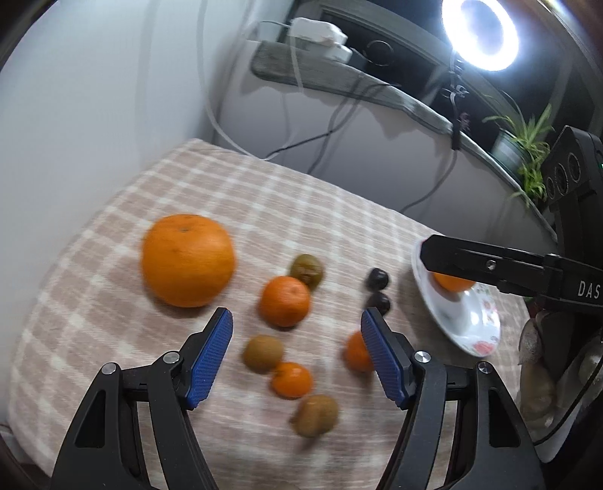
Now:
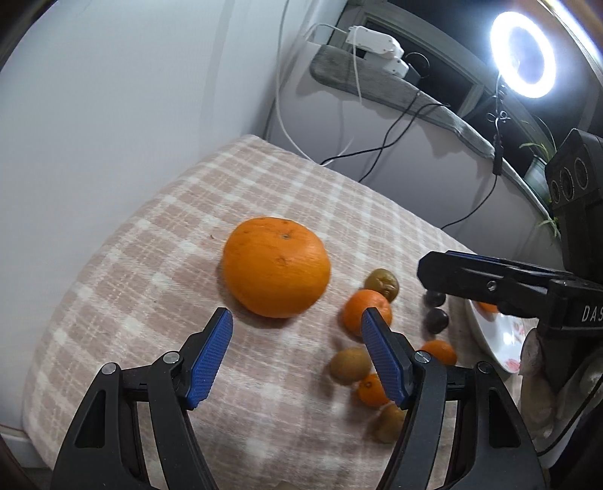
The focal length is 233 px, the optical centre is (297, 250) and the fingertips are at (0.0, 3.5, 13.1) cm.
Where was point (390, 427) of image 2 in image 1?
[306, 420]
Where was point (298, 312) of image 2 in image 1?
[206, 301]
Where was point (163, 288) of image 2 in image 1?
[99, 287]
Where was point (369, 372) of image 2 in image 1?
[281, 361]
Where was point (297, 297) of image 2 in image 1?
[196, 286]
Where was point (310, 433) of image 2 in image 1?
[221, 419]
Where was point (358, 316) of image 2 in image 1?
[271, 304]
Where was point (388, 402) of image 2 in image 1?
[311, 391]
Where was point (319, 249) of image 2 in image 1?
[218, 239]
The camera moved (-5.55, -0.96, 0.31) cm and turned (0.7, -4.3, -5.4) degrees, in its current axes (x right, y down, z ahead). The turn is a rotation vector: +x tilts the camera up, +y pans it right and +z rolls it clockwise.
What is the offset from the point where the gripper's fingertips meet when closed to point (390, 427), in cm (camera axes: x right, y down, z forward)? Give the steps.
Same point in image 1: (306, 420)
Lens distortion: too large to triangulate
Depth by eye ≈ 10.8 cm
Right of the camera ≈ 6.0 cm
Down from the camera ≈ 11.3 cm
From the fingertips = (right, down, depth) − fingertips = (6.0, 11.3, 10.8) − (0.0, 3.5, 13.1) = (6.0, 7.8, -2.3) cm
Between the fingers? no
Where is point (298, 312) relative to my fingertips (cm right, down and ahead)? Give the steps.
Same point in image 1: (206, 301)
Lens distortion: too large to triangulate
Depth by eye ≈ 14.4 cm
Right of the camera = (x − centre x) × depth / focal length = (298 − 297) × 14.4 / 233 = 0.1 cm
Down from the camera = (y − centre y) × depth / focal length = (312 − 250) × 14.4 / 233 = 3.8 cm
From the fingertips = (right, down, depth) − fingertips = (0.1, 3.8, 14.4) − (0.0, 3.5, 13.1) = (0.1, 0.3, 1.3) cm
Between the fingers? maybe
